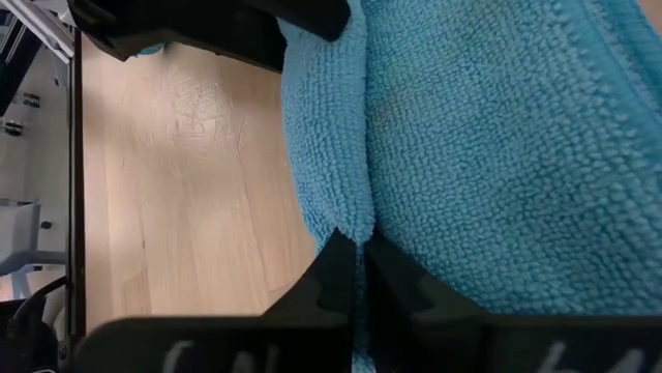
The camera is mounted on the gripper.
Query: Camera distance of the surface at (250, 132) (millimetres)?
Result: 148 mm
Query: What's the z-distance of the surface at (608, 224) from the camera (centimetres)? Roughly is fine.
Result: 7 cm
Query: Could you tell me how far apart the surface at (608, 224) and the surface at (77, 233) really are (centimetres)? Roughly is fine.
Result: 31 cm
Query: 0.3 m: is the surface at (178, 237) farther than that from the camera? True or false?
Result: false
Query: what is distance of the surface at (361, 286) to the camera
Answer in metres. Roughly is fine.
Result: 0.09 m
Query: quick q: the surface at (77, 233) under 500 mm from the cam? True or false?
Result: true
